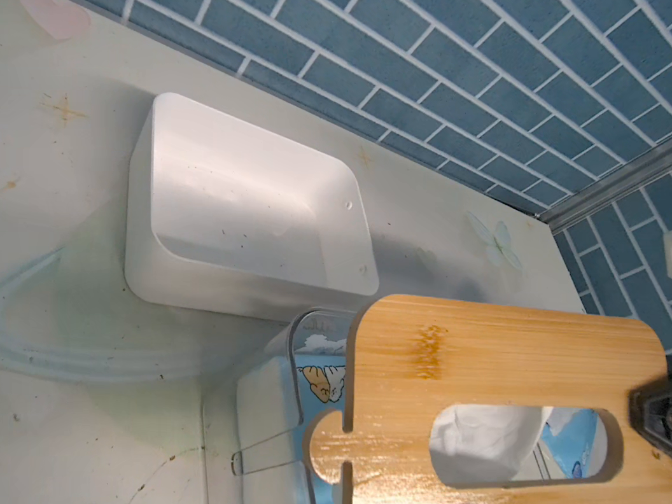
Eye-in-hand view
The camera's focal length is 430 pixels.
**Looking at this photo, what's the depth of the spot at pixel (40, 326)?**
Roughly 8.8 inches.

**How much distance separates the camera from the spot at pixel (187, 384)?**
Roughly 10.5 inches.

**Tell me how far into the scene the spot at pixel (258, 212) sits, measured from the camera.**
Maybe 14.8 inches.

**Out of the spot at pixel (56, 73) and the spot at pixel (147, 11), which one is the farther away?**
That would be the spot at pixel (147, 11).

**What's the depth to the spot at pixel (209, 127)?**
Close to 13.0 inches.

**Please verify whether the lens is less than 7.3 inches from the spot at pixel (296, 20). Yes or no?**
No

**Distance, the spot at pixel (56, 73) to the spot at pixel (209, 127)?**
Best guess: 4.8 inches.

